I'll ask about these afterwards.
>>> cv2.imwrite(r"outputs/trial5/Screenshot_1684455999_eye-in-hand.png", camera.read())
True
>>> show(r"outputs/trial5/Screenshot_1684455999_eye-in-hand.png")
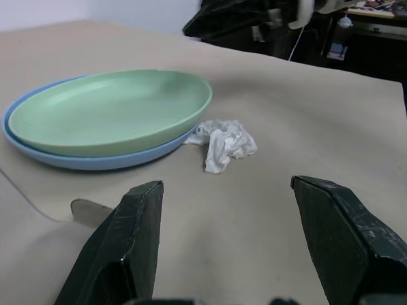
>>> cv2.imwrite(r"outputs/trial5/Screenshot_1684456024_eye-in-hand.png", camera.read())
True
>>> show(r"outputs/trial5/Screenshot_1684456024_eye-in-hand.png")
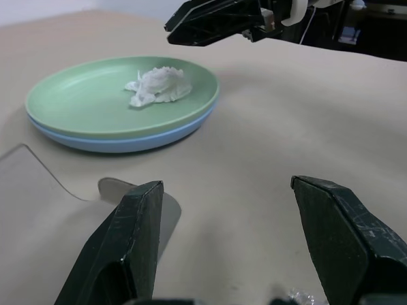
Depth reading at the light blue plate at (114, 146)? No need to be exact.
Roughly 0.23 metres.
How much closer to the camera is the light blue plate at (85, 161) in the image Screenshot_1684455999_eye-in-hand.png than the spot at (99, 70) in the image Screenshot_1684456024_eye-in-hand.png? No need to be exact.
0.14 metres.
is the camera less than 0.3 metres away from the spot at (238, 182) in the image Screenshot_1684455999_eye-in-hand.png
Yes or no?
Yes.
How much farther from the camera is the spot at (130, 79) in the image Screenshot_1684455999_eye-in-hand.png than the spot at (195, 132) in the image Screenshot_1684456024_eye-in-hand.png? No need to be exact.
0.09 metres.
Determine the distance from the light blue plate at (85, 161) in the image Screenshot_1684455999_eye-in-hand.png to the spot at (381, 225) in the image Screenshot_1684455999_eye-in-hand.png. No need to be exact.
Roughly 0.20 metres.
